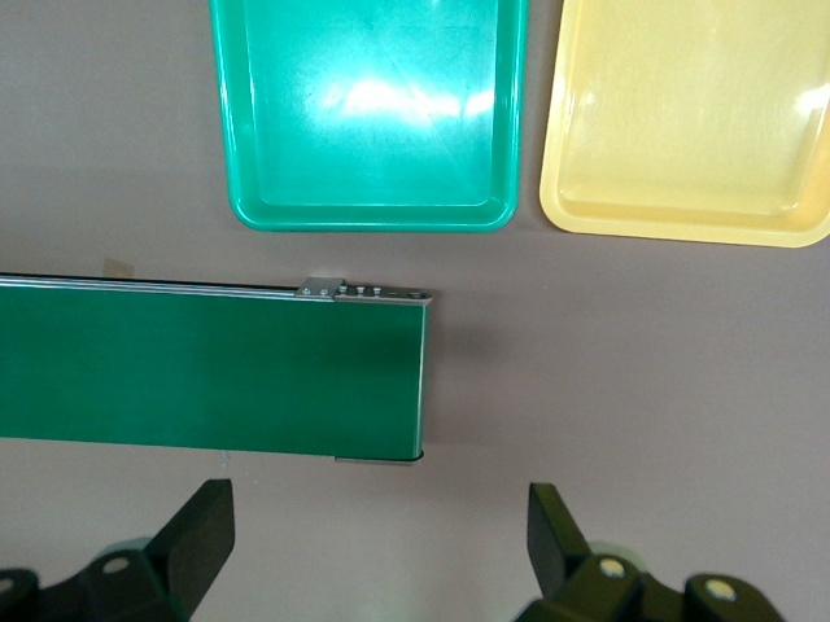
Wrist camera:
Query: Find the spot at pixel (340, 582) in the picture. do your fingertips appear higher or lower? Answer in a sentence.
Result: The fingertips are higher in the picture.
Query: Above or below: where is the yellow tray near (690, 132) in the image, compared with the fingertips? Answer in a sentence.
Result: In the image, the yellow tray near (690, 132) is above the fingertips.
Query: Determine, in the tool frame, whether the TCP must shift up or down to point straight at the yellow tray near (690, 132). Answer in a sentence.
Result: To aim directly at the yellow tray near (690, 132), the end effector must shift, in its own frame, up.
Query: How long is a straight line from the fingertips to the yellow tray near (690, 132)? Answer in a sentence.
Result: The Euclidean distance from the gripper fingertips to the yellow tray near (690, 132) is 42.6 cm.
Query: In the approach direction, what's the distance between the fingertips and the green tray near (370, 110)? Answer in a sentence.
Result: Looking down the gripper's axis, the fingertips are behind the green tray near (370, 110) by 29.8 cm.
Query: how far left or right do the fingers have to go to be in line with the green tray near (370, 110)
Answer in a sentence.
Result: Laterally, the green tray near (370, 110) lies away from the gripper tips by 2.8 cm to the left.
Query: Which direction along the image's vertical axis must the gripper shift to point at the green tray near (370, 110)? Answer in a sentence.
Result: Aiming the end effector at the green tray near (370, 110) requires, in the camera image, a move up.
